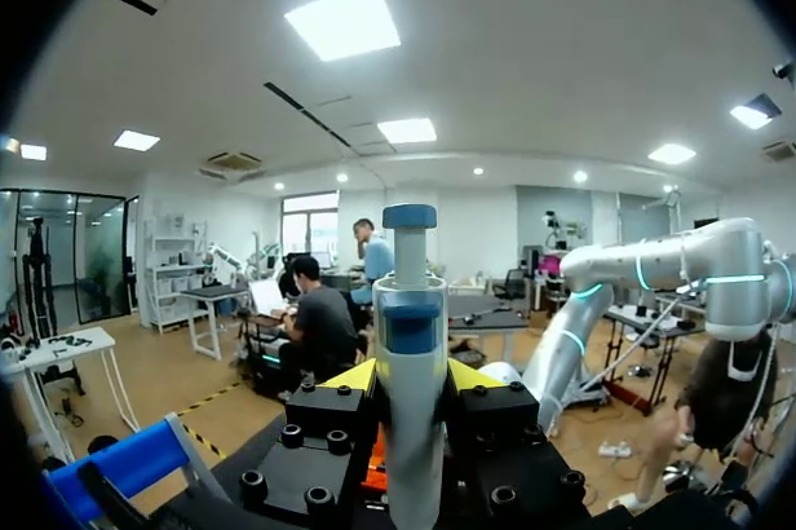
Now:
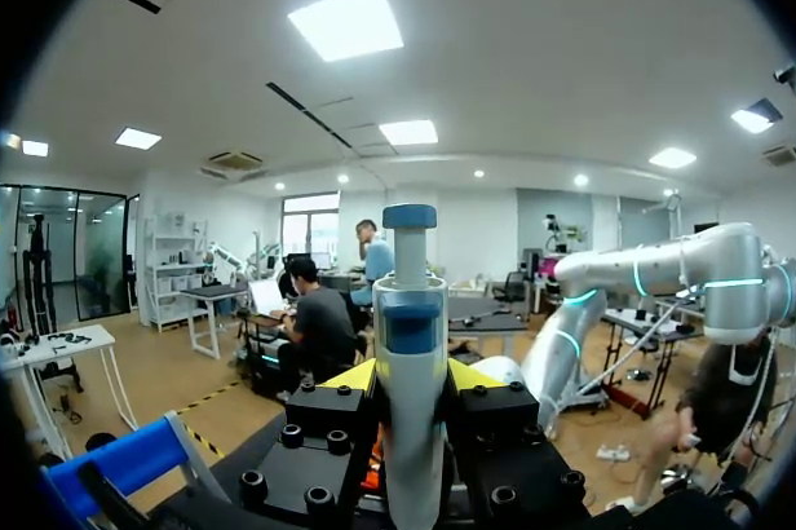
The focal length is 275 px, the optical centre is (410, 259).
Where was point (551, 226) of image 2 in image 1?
[550, 223]
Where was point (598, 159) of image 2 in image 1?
[598, 156]
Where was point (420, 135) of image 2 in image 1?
[419, 133]
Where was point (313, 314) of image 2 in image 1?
[314, 313]
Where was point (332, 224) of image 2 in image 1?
[332, 223]
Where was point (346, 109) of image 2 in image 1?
[345, 108]
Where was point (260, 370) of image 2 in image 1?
[261, 370]
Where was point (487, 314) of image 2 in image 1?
[488, 312]
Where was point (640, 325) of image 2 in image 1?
[641, 321]
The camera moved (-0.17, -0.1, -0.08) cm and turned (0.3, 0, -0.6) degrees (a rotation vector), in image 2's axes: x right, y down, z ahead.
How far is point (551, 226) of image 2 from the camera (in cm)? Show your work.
Same point in image 1: (550, 223)
Lens distortion: too large to triangulate
Estimated depth ≈ 203.6 cm
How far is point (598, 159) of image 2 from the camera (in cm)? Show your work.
Same point in image 1: (598, 156)
Lens distortion: too large to triangulate
Estimated depth ≈ 315.4 cm
